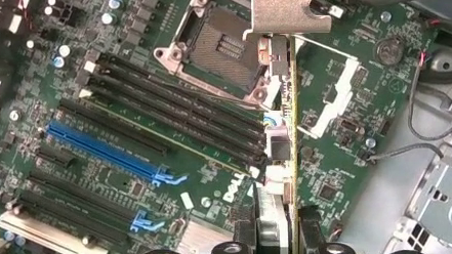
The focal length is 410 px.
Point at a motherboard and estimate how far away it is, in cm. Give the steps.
Location: (130, 150)
Endpoints: (23, 36), (358, 191)
Span in pixels = sqrt((358 - 23)^2 + (191 - 36)^2) = 369 px
Actual span ≈ 29.0 cm
Depth = focal length * actual span / span in pixels = 410 * 29.0 / 369 = 32.2 cm
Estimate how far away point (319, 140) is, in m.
0.325
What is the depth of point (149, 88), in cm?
31.2
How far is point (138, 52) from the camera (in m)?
0.311
